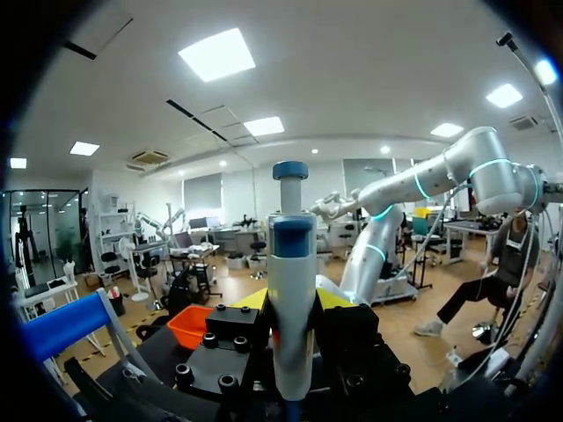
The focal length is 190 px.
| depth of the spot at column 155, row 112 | 1.7 meters |
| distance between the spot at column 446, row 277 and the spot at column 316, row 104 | 3.2 meters |
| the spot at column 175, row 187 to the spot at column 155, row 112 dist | 4.4 meters |
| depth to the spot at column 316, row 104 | 2.3 meters |
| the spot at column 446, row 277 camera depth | 2.0 meters |
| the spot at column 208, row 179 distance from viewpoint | 5.3 meters |
